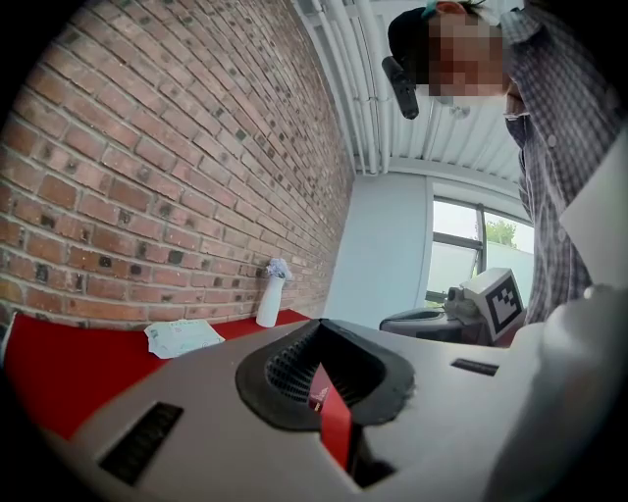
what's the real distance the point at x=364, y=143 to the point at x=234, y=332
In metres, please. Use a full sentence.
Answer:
The point at x=364, y=143 and the point at x=234, y=332 sit about 2.043 m from each other.
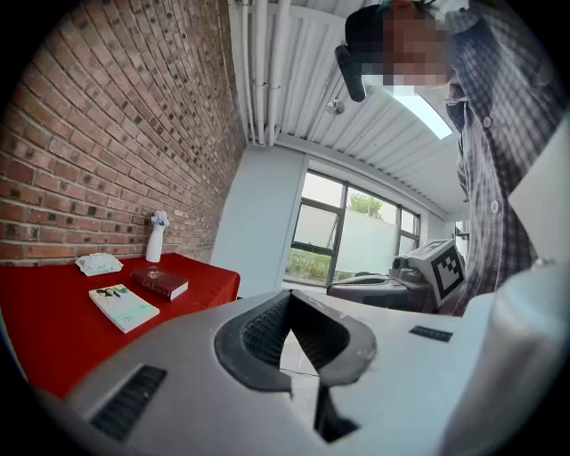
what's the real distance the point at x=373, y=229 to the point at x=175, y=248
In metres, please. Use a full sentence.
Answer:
The point at x=373, y=229 and the point at x=175, y=248 sit about 3.466 m from each other.
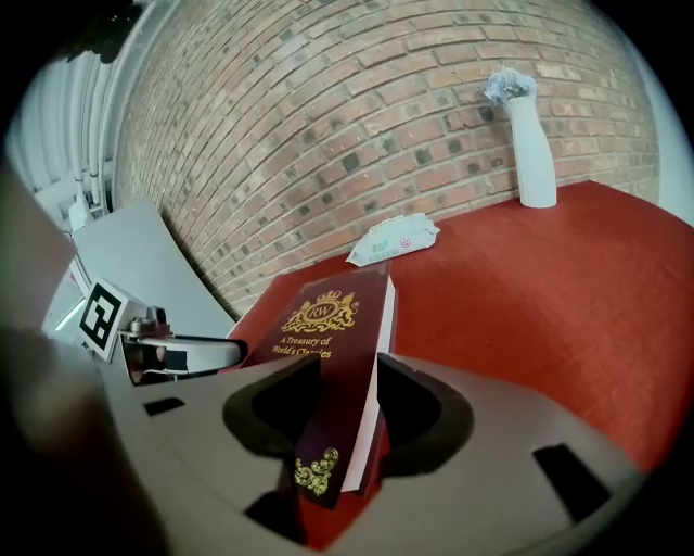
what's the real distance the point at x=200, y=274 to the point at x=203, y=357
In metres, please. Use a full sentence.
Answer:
The point at x=200, y=274 and the point at x=203, y=357 sit about 1.077 m from each other.
